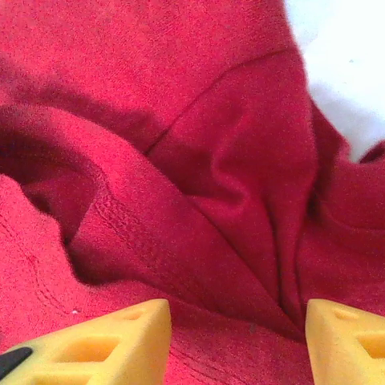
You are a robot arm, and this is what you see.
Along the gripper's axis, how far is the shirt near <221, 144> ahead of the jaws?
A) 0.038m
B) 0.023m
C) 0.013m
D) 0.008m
A

